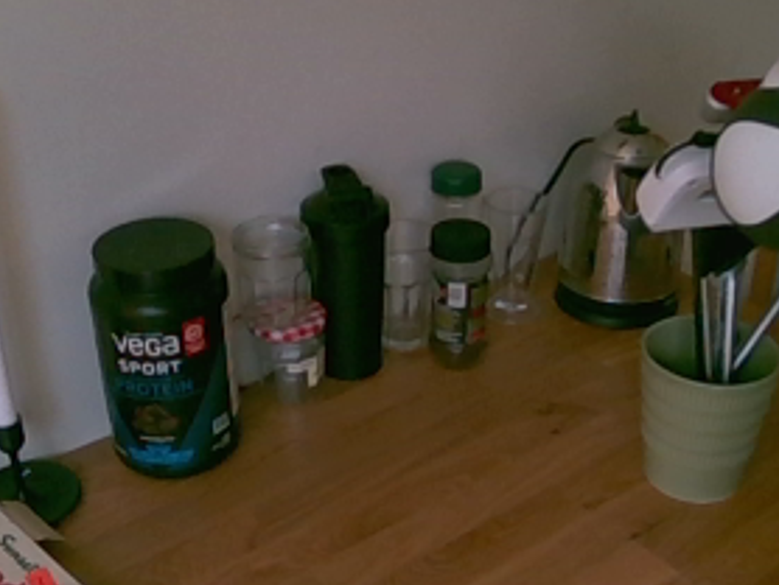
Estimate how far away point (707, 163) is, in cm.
80.6
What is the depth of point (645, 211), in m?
0.851
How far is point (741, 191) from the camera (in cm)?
67.0
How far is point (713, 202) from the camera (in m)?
0.841
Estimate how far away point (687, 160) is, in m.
0.808
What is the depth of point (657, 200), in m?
0.834
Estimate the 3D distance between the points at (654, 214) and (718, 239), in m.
0.094
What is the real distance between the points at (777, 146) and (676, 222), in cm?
21.6
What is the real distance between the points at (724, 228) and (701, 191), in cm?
7.5
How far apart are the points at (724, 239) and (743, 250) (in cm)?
3.3
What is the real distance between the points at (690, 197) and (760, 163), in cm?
17.8
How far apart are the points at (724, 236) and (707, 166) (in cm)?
11.6
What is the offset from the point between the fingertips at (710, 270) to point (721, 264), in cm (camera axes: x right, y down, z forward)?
0.4, -0.4, -1.6
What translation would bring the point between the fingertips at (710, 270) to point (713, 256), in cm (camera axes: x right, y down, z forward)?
-1.1, -1.0, -4.3
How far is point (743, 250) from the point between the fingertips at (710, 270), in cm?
4.7
